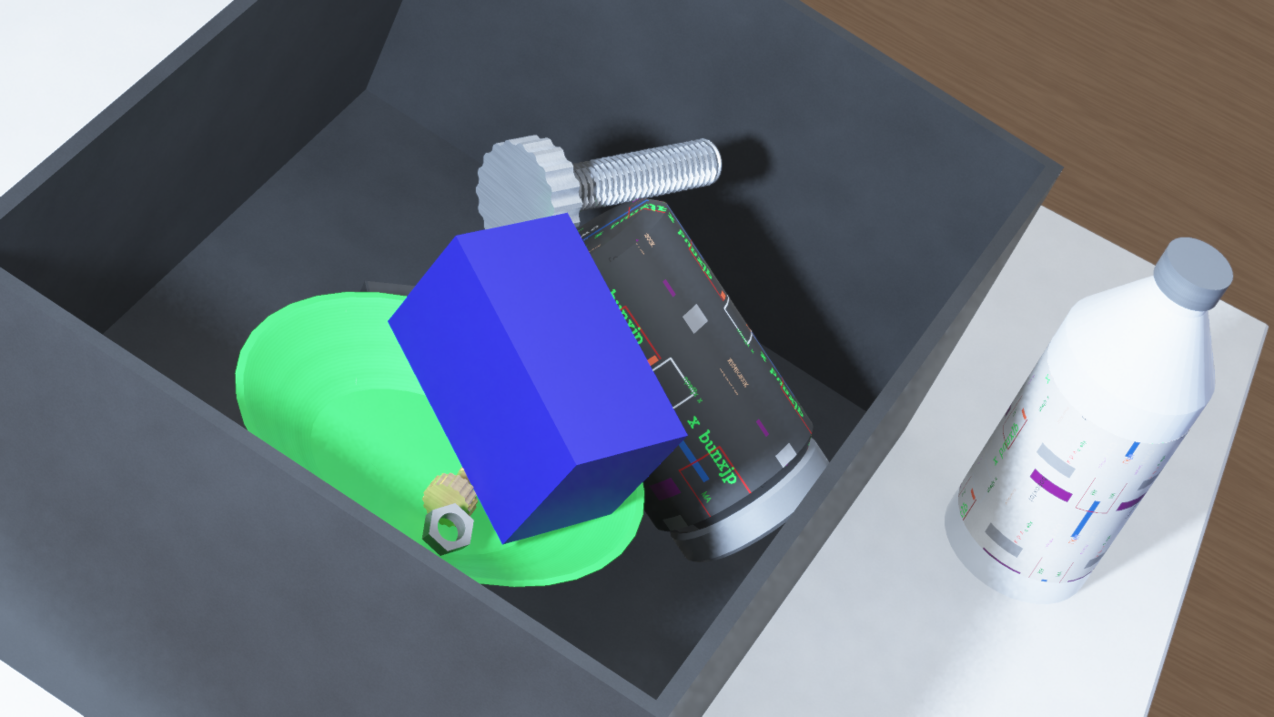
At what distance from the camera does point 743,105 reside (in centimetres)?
153.6

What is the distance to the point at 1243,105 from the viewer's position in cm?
337.8

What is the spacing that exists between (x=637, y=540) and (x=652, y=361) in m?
0.111

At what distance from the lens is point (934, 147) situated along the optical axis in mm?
1504

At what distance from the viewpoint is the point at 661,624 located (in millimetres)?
1457

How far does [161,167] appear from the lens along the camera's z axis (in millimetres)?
1391

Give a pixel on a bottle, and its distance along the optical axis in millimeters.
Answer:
(1091, 429), 1480 millimeters

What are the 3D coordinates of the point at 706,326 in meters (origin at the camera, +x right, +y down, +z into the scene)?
(0.028, -0.013, 1.413)

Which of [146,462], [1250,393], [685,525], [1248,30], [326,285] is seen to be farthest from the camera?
[1248,30]

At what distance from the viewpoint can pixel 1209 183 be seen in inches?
128.70

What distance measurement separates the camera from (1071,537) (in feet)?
4.989

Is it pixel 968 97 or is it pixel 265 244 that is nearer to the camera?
pixel 265 244

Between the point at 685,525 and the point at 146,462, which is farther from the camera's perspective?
the point at 685,525

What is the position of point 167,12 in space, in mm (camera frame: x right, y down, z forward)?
(-215, -159, 1617)

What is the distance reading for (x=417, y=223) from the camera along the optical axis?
5.165 feet

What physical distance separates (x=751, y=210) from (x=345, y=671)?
395mm

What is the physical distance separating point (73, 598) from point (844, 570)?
377mm

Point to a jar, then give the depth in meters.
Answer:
[707, 387], 1.411 meters
